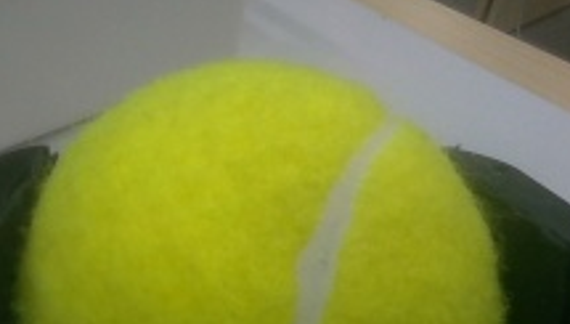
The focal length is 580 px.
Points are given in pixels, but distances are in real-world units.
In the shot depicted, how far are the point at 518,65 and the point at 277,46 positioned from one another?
19.5 cm

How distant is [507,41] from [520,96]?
12.7 centimetres

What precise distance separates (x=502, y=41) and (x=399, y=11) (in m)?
0.087

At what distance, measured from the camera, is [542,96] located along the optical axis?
1.457 ft

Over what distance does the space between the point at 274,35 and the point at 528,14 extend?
1712mm

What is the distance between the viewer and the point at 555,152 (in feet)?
1.187

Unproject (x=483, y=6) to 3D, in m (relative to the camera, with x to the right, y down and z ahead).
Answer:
(0.571, -0.456, 1.783)

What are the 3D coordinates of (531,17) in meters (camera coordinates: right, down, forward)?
(0.761, -0.456, 1.937)

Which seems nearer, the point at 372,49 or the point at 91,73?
the point at 91,73

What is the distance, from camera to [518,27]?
1.894 m

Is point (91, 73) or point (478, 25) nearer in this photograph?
point (91, 73)

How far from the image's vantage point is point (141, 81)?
1.104 feet

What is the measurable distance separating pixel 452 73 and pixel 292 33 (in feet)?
0.373

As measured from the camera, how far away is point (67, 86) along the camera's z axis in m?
0.300

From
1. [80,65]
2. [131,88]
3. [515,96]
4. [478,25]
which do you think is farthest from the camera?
[478,25]

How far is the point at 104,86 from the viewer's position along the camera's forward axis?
318 mm

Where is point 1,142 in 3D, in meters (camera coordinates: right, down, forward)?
(-0.152, -0.010, 0.290)

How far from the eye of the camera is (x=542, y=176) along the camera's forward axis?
34.5 cm

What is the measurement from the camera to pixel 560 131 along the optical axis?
0.377 m

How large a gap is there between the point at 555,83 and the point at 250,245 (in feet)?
1.486

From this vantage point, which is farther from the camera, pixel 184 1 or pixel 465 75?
pixel 465 75

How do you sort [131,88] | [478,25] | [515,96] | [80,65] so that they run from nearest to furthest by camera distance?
1. [80,65]
2. [131,88]
3. [515,96]
4. [478,25]

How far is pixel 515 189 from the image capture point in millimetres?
88
